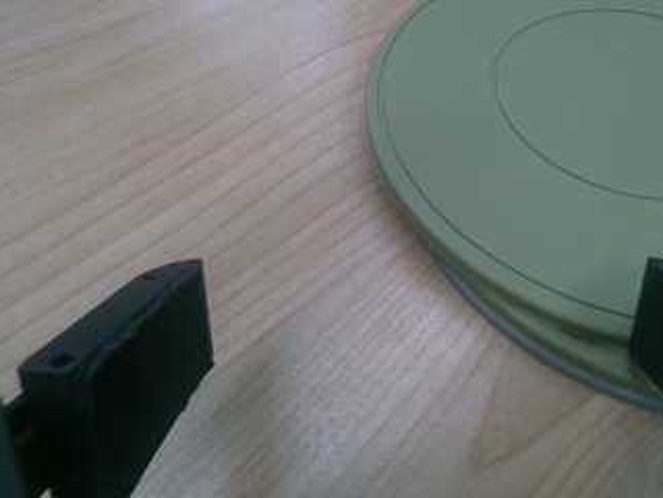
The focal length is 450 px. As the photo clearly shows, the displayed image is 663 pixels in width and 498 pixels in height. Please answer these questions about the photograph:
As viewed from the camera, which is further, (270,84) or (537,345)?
(270,84)

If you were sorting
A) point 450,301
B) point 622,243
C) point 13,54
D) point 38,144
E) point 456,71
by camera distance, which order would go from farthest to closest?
point 13,54 → point 38,144 → point 456,71 → point 450,301 → point 622,243

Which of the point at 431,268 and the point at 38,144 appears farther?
the point at 38,144

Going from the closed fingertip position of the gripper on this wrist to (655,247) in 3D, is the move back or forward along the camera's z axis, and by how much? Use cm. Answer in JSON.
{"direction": "back", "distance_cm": 1.8}

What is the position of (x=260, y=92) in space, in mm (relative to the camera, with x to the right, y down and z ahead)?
(-25, -57, 166)

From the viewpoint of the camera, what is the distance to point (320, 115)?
0.514 ft

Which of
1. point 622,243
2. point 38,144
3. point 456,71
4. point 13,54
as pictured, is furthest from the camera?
point 13,54

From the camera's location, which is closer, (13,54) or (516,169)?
(516,169)

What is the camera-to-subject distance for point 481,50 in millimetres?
143

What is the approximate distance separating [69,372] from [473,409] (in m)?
0.082

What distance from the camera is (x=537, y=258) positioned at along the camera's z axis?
3.79 inches

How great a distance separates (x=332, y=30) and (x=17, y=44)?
0.425 ft

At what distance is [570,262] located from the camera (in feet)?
0.311

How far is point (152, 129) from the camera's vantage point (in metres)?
0.161

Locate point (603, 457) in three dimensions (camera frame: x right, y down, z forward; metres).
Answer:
(0.060, 0.046, 0.093)

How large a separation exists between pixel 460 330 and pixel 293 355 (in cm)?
4.3

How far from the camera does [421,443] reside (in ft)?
0.327

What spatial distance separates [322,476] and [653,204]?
9.9cm

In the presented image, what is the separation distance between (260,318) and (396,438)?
4.6cm

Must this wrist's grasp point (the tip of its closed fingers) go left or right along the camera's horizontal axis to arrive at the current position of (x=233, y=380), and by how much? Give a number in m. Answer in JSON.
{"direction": "left", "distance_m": 0.044}

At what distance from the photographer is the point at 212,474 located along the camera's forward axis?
10.2 centimetres

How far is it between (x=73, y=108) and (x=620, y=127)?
182 millimetres

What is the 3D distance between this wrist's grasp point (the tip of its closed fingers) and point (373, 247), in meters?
0.018

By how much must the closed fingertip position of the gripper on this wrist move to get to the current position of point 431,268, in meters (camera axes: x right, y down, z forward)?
(0.008, -0.002, 0.010)

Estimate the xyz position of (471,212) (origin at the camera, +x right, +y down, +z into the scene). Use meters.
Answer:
(0.033, -0.009, 0.103)

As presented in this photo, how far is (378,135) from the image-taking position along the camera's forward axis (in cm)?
12.3

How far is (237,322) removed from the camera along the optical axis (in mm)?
120
